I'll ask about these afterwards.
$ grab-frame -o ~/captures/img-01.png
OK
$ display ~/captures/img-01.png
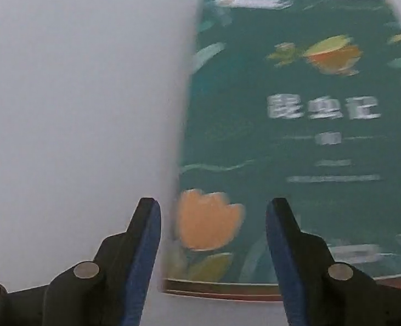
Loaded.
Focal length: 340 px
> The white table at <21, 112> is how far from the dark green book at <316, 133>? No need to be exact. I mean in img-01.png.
203 millimetres.
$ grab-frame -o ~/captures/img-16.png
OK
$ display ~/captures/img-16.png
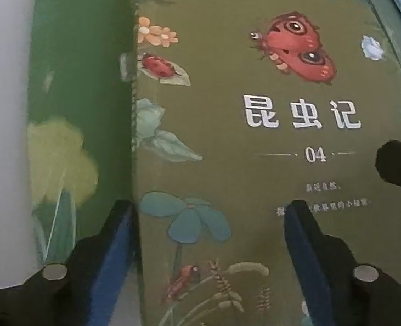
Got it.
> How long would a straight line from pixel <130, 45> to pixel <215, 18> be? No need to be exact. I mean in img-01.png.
69 millimetres.
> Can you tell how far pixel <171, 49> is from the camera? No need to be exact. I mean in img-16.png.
151 millimetres.
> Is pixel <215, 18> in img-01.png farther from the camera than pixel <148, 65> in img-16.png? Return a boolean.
True
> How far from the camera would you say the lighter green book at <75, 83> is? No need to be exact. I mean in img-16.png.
162 millimetres.
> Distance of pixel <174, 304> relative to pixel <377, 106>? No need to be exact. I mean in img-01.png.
163 millimetres.
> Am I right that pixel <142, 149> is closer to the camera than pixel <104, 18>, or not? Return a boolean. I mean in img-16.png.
True
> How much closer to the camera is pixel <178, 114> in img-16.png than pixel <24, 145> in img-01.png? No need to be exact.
70 millimetres.
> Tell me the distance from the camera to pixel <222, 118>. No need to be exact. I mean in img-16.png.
143 millimetres.
